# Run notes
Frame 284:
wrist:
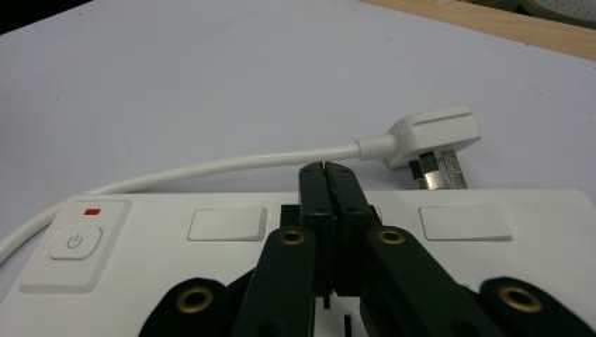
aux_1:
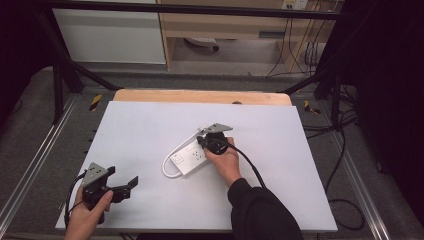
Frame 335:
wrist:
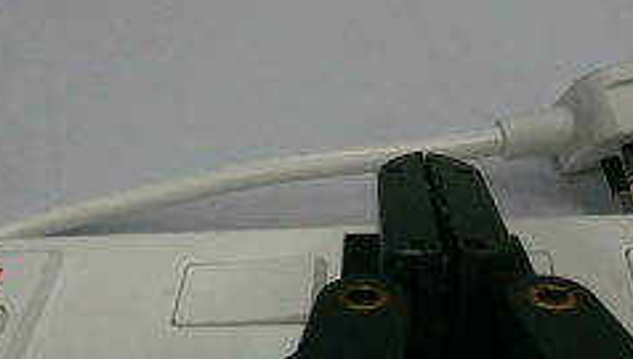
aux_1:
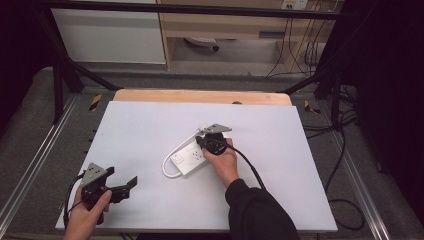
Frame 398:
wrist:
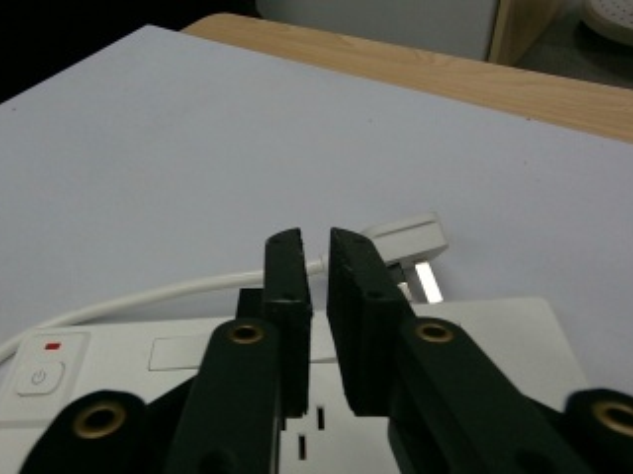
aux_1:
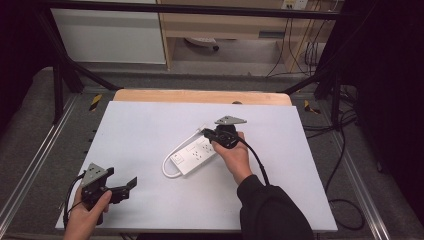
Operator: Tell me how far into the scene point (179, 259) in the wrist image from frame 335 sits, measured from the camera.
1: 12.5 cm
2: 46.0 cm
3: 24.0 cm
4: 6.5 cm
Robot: 1
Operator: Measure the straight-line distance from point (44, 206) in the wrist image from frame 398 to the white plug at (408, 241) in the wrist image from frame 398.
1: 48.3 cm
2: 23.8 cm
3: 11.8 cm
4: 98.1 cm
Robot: 2
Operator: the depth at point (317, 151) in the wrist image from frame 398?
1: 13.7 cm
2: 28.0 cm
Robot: 2
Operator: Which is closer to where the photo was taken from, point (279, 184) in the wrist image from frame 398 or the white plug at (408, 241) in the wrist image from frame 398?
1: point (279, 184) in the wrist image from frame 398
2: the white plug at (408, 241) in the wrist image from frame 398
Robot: 2
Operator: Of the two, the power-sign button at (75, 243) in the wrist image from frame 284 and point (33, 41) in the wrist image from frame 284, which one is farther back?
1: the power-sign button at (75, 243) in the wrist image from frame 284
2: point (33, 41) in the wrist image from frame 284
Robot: 2
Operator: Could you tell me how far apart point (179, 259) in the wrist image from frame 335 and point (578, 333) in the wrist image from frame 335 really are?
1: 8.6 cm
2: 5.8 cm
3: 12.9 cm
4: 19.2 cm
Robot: 1
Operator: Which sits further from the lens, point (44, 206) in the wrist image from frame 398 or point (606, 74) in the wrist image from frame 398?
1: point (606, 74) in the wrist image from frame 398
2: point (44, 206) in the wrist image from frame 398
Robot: 1
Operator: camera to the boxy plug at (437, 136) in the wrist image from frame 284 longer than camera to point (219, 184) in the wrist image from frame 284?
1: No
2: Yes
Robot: 1
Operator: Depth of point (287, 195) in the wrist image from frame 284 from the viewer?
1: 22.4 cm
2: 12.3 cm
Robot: 2
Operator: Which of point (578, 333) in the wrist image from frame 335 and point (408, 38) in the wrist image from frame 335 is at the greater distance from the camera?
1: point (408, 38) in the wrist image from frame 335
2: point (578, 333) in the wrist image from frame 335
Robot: 1
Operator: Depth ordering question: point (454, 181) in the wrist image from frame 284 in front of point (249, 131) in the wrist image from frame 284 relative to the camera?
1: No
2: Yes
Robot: 2
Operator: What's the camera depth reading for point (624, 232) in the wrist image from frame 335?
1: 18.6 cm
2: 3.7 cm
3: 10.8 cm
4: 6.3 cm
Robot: 3
